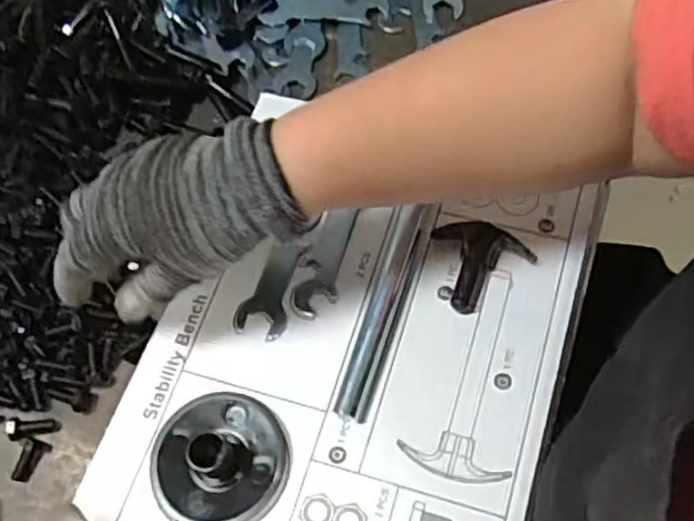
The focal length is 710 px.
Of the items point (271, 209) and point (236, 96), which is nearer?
point (271, 209)

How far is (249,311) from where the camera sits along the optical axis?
420 mm

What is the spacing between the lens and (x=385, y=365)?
0.392m

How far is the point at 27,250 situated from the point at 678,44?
0.375 m

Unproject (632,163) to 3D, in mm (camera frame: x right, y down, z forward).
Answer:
(138, -46, 339)

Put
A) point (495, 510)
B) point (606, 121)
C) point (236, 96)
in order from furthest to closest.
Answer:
1. point (236, 96)
2. point (495, 510)
3. point (606, 121)

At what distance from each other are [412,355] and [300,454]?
3.27 inches

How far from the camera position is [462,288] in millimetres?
397

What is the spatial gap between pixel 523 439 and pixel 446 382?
0.051 meters

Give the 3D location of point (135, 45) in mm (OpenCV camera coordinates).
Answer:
(-153, -155, 535)

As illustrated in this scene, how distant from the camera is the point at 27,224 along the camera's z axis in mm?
456

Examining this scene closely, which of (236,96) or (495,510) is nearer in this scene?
(495,510)

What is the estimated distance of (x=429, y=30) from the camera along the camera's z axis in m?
0.542

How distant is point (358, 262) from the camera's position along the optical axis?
16.77 inches

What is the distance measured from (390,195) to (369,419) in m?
0.125

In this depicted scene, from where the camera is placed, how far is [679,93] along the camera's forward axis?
11.26 inches

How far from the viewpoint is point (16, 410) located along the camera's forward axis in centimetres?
42.8

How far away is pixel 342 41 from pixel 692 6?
29.9 cm

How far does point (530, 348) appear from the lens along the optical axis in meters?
0.389

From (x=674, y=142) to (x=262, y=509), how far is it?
0.265 m

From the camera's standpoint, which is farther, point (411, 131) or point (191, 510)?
point (191, 510)

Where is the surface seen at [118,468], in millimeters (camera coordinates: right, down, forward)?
(-123, 114, 385)

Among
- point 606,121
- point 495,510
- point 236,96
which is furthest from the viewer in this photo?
point 236,96
